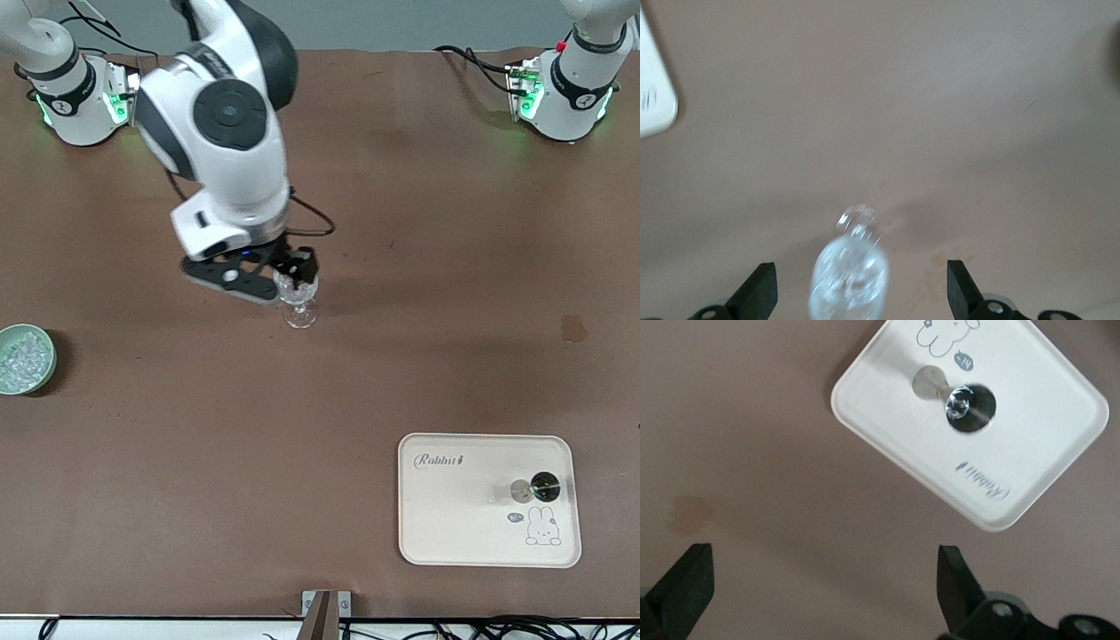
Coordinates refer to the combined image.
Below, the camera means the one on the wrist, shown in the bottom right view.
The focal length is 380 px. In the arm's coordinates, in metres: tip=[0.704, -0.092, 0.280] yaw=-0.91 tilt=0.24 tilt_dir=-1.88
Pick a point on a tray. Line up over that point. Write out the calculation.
Tray: at (1043, 469)
Spot straight below the gripper: (804, 409)
Gap right in the picture ~ 0.307 m
Gap up in the picture ~ -0.098 m
Picture right, in the arm's axes = (cos(yaw), sin(yaw)) = (cos(-0.91), sin(-0.91)) = (0.614, -0.790)
Picture up, in the arm's axes = (-sin(yaw), cos(yaw)) = (0.790, 0.614)
Move = gap right * picture right + gap up * picture up = 0.307 * (0.614, -0.790) + (-0.098) * (0.790, 0.614) = (0.111, -0.303) m
Goal = tip + move = (0.704, -0.092) + (0.111, -0.303) = (0.815, -0.395) m
Distance to move = sqrt(0.111**2 + (-0.303)**2) = 0.323 m
Lined up to begin with (within 0.02 m)? 0.323 >= 0.02, so no
